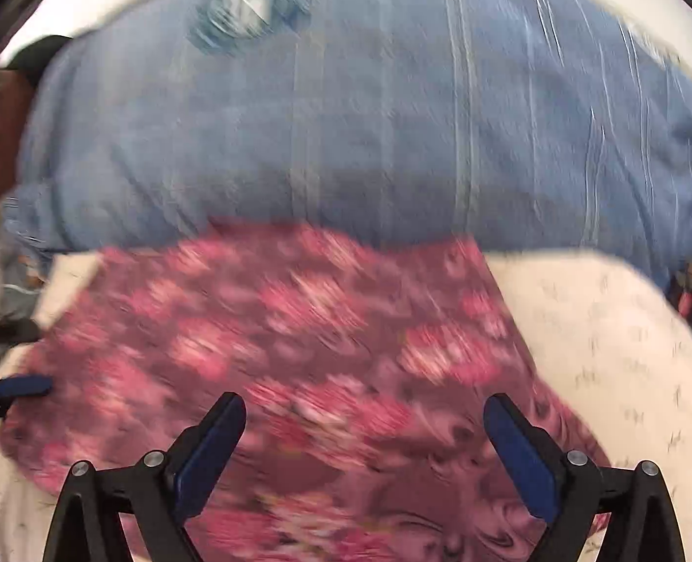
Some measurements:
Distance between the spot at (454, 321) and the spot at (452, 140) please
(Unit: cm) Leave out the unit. 16.7
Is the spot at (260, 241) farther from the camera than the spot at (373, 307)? yes
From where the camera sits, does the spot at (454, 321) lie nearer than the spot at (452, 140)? yes
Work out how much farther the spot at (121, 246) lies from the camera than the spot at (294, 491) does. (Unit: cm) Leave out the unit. 19.5
